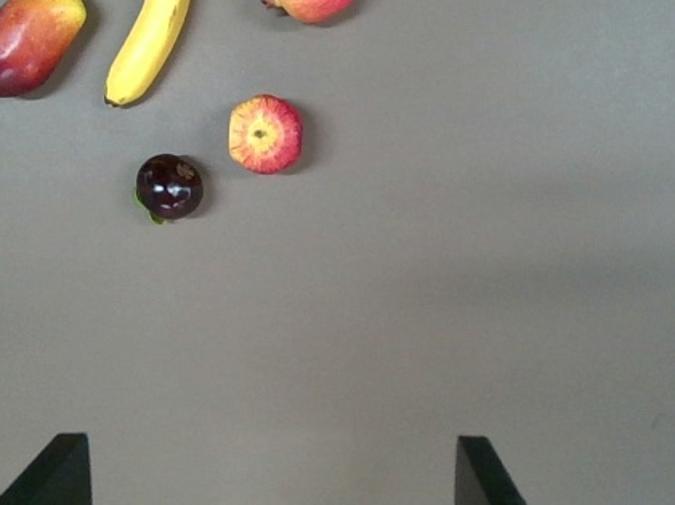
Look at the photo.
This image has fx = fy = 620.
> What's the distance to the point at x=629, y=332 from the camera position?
0.624 metres
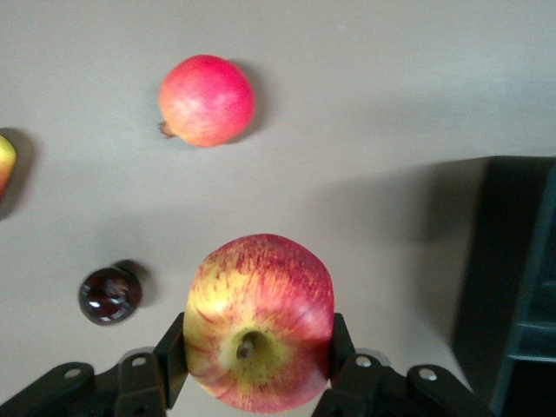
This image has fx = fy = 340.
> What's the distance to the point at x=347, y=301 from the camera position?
0.369 metres
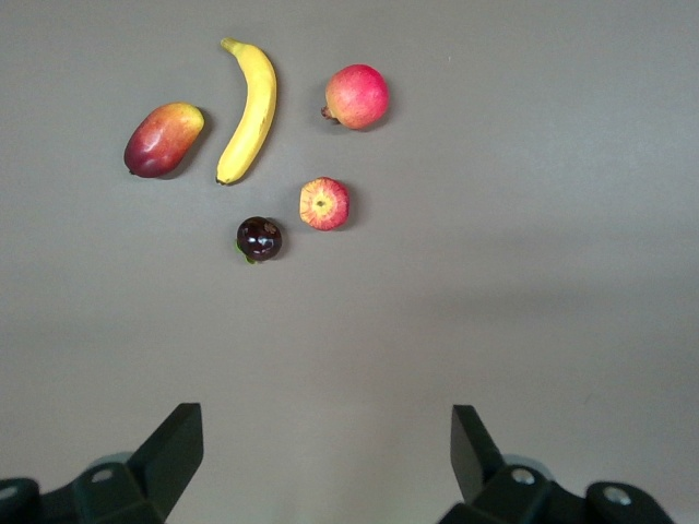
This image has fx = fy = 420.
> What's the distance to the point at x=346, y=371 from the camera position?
0.634 metres
